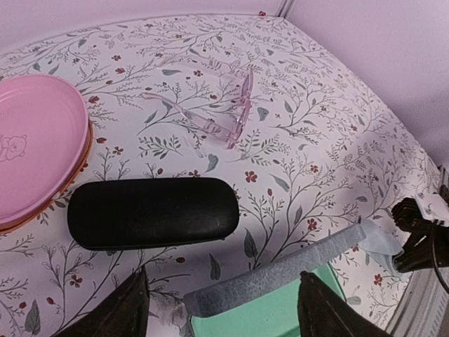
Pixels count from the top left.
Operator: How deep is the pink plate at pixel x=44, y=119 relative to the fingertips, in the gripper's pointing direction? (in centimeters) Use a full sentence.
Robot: The pink plate at pixel x=44, y=119 lies ahead of the gripper tips, along the gripper axis, by 16.4 cm.
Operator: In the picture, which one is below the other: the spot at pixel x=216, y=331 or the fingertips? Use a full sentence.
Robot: In the picture, the spot at pixel x=216, y=331 is below the fingertips.
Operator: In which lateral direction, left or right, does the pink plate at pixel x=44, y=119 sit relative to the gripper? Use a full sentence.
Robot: To grasp the pink plate at pixel x=44, y=119, the jaws have to slide left.
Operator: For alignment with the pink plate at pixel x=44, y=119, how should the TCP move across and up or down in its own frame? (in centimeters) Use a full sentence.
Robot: The sideways and vertical offset from the gripper's axis to the pink plate at pixel x=44, y=119 is 21.1 cm left and 3.8 cm up.
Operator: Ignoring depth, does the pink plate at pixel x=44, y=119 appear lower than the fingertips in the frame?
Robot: No.
